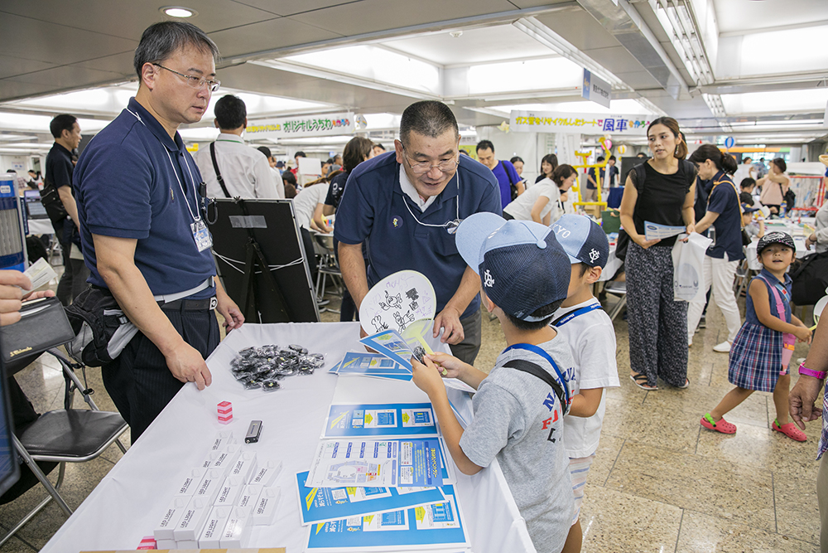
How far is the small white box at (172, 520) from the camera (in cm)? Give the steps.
Opposite edges: (180, 495), (162, 539)
Real size ≈ 8.5 cm
Size in the image = √((180 − 162)² + (539 − 495)²) = 48 px
Focal length ≈ 490 px
Distance = focal length × real size ÷ size in the image = 490 × 8.5 ÷ 48 = 86.8 cm
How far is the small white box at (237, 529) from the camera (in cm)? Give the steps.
Opposite edges: (243, 507), (232, 548)
Real size ≈ 7.5 cm
Size in the image = √((243 − 232)² + (548 − 507)²) = 42 px
Distance = focal length × real size ÷ size in the image = 490 × 7.5 ÷ 42 = 87.5 cm
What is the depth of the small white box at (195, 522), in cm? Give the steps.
Opposite edges: (200, 496), (182, 548)
Real size ≈ 9.7 cm
Size in the image = √((200 − 182)² + (548 − 496)²) = 55 px
Distance = focal length × real size ÷ size in the image = 490 × 9.7 ÷ 55 = 86.4 cm
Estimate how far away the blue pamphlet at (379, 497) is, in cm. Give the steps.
Opposite edges: (300, 504), (439, 488)
Real size ≈ 26.8 cm
Size in the image = √((439 − 300)² + (504 − 488)²) = 140 px
Distance = focal length × real size ÷ size in the image = 490 × 26.8 ÷ 140 = 93.8 cm
